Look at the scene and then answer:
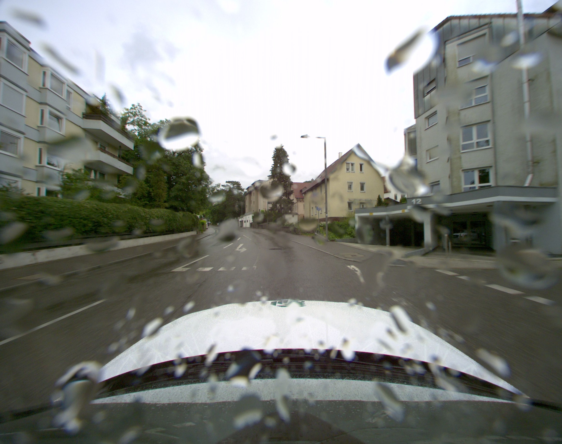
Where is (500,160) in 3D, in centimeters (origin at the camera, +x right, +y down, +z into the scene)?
(1240, -343, 1210)

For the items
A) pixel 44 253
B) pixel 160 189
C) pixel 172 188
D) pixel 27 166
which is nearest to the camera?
pixel 44 253

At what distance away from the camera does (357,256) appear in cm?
871

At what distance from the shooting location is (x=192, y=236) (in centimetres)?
2436

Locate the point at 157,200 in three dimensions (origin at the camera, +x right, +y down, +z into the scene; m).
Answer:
(-14.78, -2.31, 24.33)

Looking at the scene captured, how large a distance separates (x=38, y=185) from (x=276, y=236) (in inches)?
750

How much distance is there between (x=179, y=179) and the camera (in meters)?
25.8

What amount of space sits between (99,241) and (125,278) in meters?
5.97

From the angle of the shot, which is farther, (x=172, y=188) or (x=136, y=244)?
(x=172, y=188)

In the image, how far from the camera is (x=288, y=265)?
744 centimetres

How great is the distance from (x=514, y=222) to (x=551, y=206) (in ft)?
5.31

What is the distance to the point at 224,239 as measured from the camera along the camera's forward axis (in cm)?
2112

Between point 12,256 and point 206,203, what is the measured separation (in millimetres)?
21806

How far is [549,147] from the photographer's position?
10.1 meters

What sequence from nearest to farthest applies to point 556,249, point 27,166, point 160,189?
point 556,249 < point 27,166 < point 160,189

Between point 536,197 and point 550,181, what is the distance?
138 centimetres

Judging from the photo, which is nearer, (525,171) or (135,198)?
(525,171)

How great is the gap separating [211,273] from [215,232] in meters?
31.9

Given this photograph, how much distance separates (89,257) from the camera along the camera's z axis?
932 centimetres

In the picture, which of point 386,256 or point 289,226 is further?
point 289,226

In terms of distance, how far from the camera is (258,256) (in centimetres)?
982

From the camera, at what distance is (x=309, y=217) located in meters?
38.8

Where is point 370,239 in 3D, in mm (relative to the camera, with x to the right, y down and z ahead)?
(8445, 1773, 20760)
